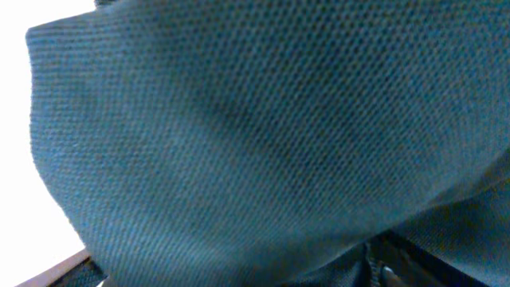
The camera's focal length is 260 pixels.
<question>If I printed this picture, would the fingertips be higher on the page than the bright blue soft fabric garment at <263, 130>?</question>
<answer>no</answer>
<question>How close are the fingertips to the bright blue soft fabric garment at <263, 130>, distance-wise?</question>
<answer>4.9 cm</answer>
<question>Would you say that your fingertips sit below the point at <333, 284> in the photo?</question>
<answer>no</answer>
